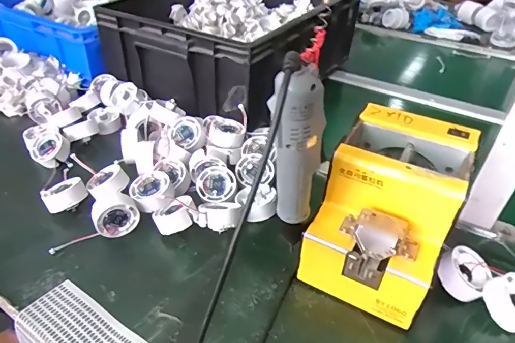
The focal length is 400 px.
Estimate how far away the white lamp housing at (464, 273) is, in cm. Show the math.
Edge pixels: (442, 253), (490, 279)
True span ~ 6.0 cm
Span in pixels = sqrt((490 - 442)**2 + (279 - 253)**2) = 55 px
Depth = focal length * true span / span in pixels = 400 * 6.0 / 55 = 43.6 cm
